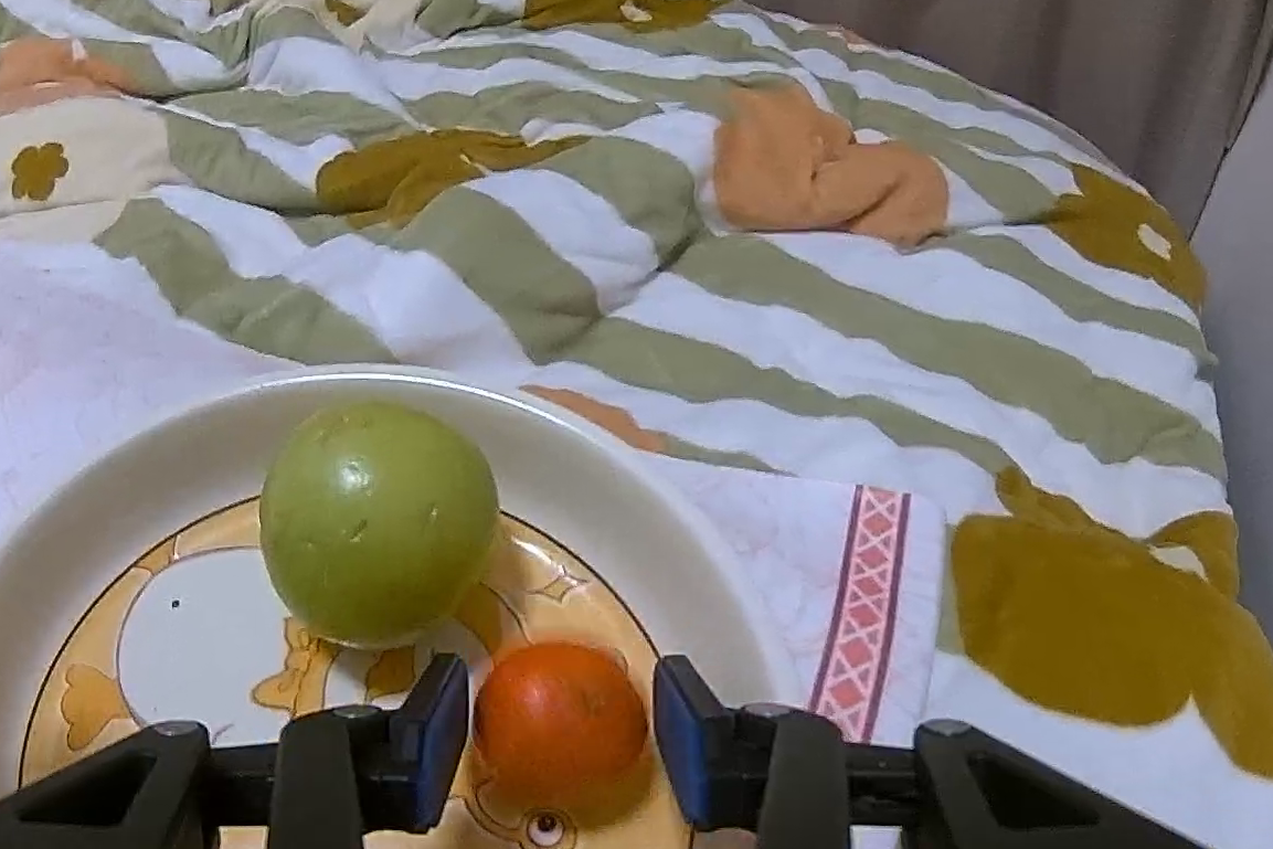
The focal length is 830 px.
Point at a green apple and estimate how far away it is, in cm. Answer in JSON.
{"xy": [381, 510], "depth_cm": 16.9}
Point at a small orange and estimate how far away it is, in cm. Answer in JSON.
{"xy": [559, 714], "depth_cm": 16.1}
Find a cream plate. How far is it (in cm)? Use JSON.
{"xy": [130, 604], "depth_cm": 19.8}
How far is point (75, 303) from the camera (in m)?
0.31
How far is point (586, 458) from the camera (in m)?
0.20
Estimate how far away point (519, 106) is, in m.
0.72
